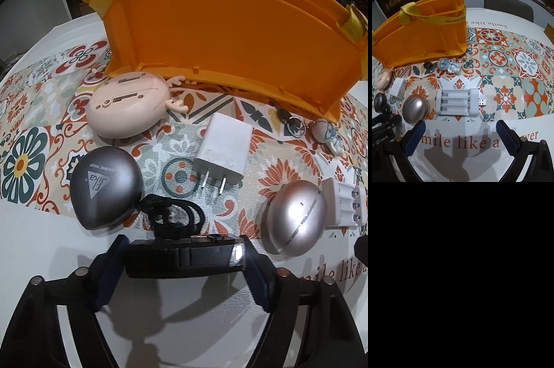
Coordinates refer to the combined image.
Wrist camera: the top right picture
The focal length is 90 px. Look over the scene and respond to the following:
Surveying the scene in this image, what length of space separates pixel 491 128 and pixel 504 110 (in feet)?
0.134

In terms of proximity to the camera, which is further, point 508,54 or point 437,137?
point 508,54

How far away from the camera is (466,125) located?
14.6 centimetres

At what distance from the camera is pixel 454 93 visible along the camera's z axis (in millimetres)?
159

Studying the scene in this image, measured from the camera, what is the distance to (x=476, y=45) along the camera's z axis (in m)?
0.207

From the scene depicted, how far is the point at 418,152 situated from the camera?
131mm

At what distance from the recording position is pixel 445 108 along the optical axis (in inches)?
5.84

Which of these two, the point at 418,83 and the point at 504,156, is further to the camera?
the point at 418,83

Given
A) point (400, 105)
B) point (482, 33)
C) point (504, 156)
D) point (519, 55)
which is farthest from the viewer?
point (482, 33)

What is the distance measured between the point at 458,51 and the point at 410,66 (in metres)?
0.142

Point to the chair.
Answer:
(508, 10)

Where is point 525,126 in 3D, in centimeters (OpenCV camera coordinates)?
(13.0, 7.0, 13.3)

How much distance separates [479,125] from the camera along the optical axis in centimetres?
14.4

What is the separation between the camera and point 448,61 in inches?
6.52

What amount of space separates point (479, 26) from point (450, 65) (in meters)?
0.219

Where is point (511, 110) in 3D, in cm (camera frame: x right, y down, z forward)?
(9.6, 3.6, 14.8)

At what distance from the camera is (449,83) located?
0.576 ft

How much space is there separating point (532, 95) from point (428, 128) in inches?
9.34
